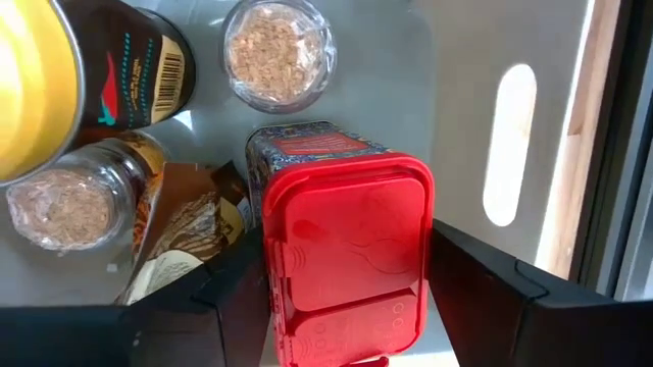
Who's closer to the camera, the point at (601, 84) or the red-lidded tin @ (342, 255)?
the red-lidded tin @ (342, 255)
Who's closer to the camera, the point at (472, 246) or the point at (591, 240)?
the point at (472, 246)
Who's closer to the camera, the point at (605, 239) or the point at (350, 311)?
the point at (350, 311)
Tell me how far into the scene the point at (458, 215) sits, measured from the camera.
0.192 m
